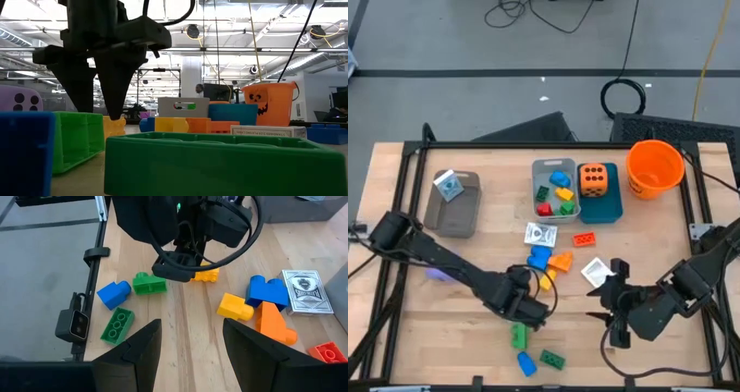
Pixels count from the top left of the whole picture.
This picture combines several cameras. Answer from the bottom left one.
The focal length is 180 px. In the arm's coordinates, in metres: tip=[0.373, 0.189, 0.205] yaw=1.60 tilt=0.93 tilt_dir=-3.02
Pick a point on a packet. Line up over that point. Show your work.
Packet: at (307, 292)
Where the gripper would land: (196, 374)
Error right in the picture ≈ 0.208 m
Error up in the picture ≈ 0.131 m
Picture right, in the arm's axes = (cos(yaw), sin(yaw)) = (cos(1.60), sin(1.60)) = (-0.029, 1.000)
Picture up, in the arm's axes = (-sin(yaw), cos(yaw)) = (-1.000, -0.029)
Move = error right × picture right + error up × picture up = 0.208 × (-0.029, 1.000) + 0.131 × (-1.000, -0.029) = (-0.137, 0.204) m
Goal = tip + move = (0.373, 0.189) + (-0.137, 0.204) = (0.236, 0.393) m
Distance to move = √((-0.137)² + 0.204²) = 0.246 m
Lined up already (within 0.02 m)? 0.246 ≥ 0.02, so no
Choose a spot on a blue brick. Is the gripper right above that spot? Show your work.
Blue brick: at (114, 293)
Where the gripper would land: (196, 374)
Error right in the picture ≈ -0.144 m
Error up in the picture ≈ 0.132 m
Picture right, in the arm's axes = (cos(yaw), sin(yaw)) = (cos(1.60), sin(1.60)) = (-0.029, 1.000)
Picture up, in the arm's axes = (-sin(yaw), cos(yaw)) = (-1.000, -0.029)
Move = error right × picture right + error up × picture up = -0.144 × (-0.029, 1.000) + 0.132 × (-1.000, -0.029) = (-0.128, -0.148) m
Goal = tip + move = (0.373, 0.189) + (-0.128, -0.148) = (0.245, 0.041) m
Distance to move = √((-0.128)² + (-0.148)²) = 0.196 m
Lined up (within 0.02 m)? 0.196 ≥ 0.02, so no
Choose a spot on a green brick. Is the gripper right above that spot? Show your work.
Green brick: at (149, 283)
Where the gripper would land: (196, 374)
Error right in the picture ≈ -0.079 m
Error up in the picture ≈ 0.153 m
Picture right, in the arm's axes = (cos(yaw), sin(yaw)) = (cos(1.60), sin(1.60)) = (-0.029, 1.000)
Picture up, in the arm's axes = (-sin(yaw), cos(yaw)) = (-1.000, -0.029)
Move = error right × picture right + error up × picture up = -0.079 × (-0.029, 1.000) + 0.153 × (-1.000, -0.029) = (-0.151, -0.083) m
Goal = tip + move = (0.373, 0.189) + (-0.151, -0.083) = (0.222, 0.106) m
Distance to move = √((-0.151)² + (-0.083)²) = 0.172 m
Lined up (within 0.02 m)? 0.172 ≥ 0.02, so no
